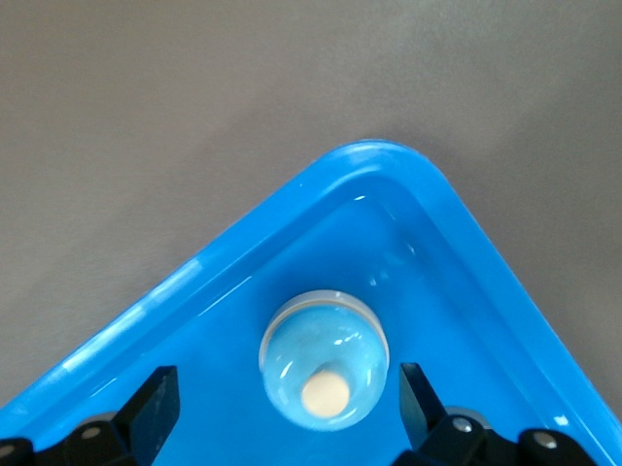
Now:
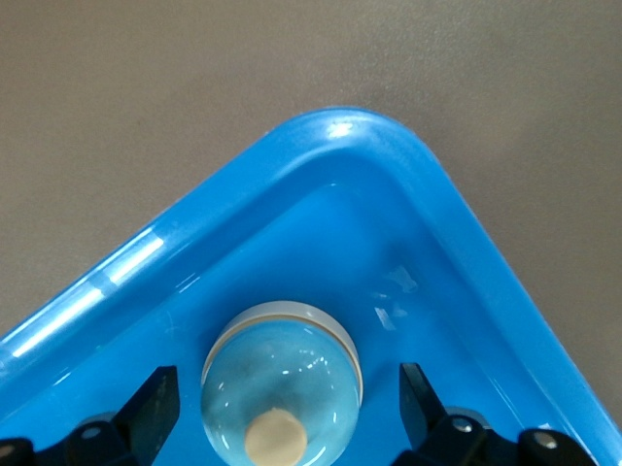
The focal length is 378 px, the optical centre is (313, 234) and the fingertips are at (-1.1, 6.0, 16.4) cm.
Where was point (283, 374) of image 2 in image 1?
[327, 346]
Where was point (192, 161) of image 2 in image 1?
[249, 179]
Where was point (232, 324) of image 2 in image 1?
[283, 309]
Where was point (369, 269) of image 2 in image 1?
[388, 258]
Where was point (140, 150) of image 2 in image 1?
[207, 171]
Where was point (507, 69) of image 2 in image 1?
[502, 100]
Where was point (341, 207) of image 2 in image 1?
[366, 214]
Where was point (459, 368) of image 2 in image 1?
[464, 341]
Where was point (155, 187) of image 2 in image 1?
[220, 201]
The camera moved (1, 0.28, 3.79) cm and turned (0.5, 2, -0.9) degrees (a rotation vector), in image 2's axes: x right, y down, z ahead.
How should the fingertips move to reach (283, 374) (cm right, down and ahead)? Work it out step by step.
Match in image 1: (327, 346)
Lens distortion: small
Without the rotation = (327, 346) rotated by (-0.5, -2, 0.9) degrees = (312, 350)
Disparity in x = 312 - 283 = 29 px
Pixels from centre = 312 - 313 = -1 px
Depth = (focal length * move right - pixels from centre * move ahead) / disparity = (378 * 1 - (-1) * 3.79) / 29 = (378 - (-3.79)) / 29 = 381.79 / 29 = 13.2 cm
Right of the camera = (x - centre x) * depth / focal length = (283 - 313) * 13.2 / 378 = -1.0 cm
Down from the camera = (y - centre y) * depth / focal length = (374 - 234) * 13.2 / 378 = 4.9 cm
From the fingertips = (right, down, depth) - fingertips = (-1.0, 4.9, 13.2) - (-1.1, 6.0, 16.4) = (0.1, -1.1, -3.2) cm
Between the fingers? maybe
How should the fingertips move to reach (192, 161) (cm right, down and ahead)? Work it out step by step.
Match in image 1: (249, 179)
Lens distortion: small
Without the rotation = (249, 179) rotated by (-0.5, -2, 0.9) degrees = (236, 181)
Disparity in x = 236 - 192 = 44 px
Pixels from centre = 236 - 313 = -77 px
Depth = (focal length * move right - pixels from centre * move ahead) / disparity = (378 * 1 - (-77) * 3.79) / 44 = (378 - (-291.83)) / 44 = 669.83 / 44 = 15.2 cm
Right of the camera = (x - centre x) * depth / focal length = (192 - 313) * 15.2 / 378 = -4.9 cm
Down from the camera = (y - centre y) * depth / focal length = (161 - 234) * 15.2 / 378 = -2.9 cm
From the fingertips = (right, down, depth) - fingertips = (-4.9, -2.9, 15.2) - (-1.1, 6.0, 16.4) = (-3.8, -8.9, -1.2) cm
Between the fingers? no
